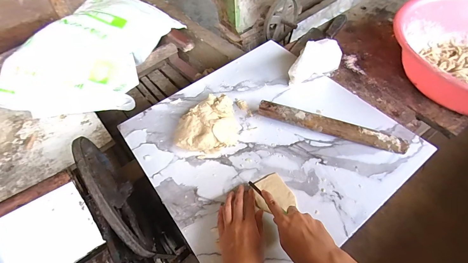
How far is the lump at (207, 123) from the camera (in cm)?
53.2
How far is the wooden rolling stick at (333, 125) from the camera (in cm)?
53.3
